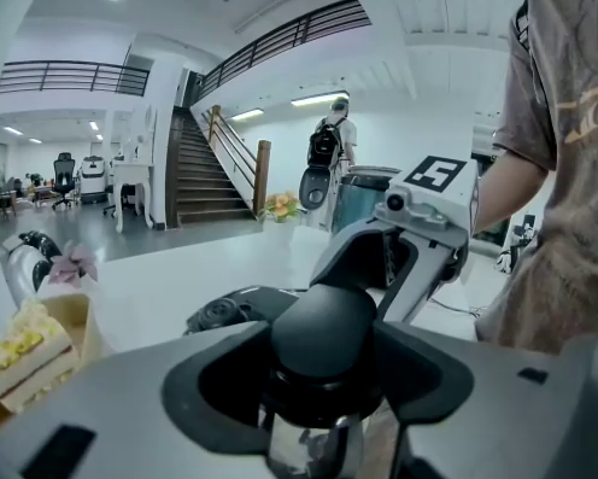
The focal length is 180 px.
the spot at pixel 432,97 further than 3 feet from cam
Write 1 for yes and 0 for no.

1

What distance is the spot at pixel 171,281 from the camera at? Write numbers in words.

one foot

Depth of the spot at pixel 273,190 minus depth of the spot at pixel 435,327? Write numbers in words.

thirteen feet

